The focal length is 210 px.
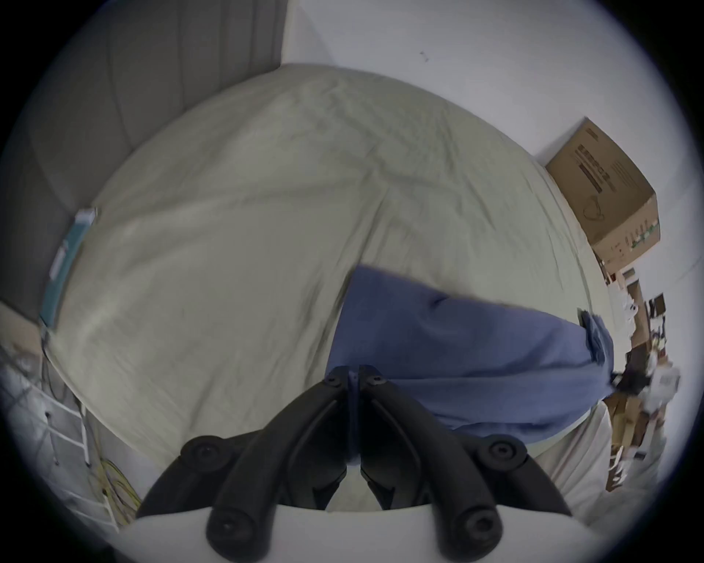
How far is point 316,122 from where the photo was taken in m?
0.256

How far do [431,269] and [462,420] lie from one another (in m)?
0.139

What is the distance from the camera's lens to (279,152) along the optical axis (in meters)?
0.207

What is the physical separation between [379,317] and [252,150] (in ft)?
0.779

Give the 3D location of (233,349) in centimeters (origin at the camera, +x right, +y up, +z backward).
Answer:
(-7.8, -4.4, -11.9)

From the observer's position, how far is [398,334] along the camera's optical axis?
15.3 centimetres

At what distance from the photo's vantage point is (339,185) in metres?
0.200

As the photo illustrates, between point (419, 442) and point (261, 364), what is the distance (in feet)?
0.347

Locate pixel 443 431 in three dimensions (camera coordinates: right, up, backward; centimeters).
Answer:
(3.0, -4.9, -5.3)

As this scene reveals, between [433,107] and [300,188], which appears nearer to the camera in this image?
[300,188]

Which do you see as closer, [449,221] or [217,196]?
[217,196]

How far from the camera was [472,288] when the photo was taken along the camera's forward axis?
0.186 metres

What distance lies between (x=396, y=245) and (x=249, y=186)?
15.3 cm

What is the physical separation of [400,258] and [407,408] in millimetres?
133

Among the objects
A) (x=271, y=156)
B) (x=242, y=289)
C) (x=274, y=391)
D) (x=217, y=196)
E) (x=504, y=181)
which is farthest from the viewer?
(x=504, y=181)

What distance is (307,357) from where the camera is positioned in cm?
12.9

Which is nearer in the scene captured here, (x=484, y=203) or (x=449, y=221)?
(x=449, y=221)

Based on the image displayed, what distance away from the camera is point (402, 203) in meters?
0.209

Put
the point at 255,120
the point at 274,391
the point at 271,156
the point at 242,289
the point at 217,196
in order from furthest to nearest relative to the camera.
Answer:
the point at 255,120 → the point at 271,156 → the point at 217,196 → the point at 242,289 → the point at 274,391

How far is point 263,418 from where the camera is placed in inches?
4.18

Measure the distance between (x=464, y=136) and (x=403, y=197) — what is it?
15.58 inches

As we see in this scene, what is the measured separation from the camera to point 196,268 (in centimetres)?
13.3

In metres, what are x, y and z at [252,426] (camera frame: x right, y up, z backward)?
(-0.064, -0.091, -0.102)
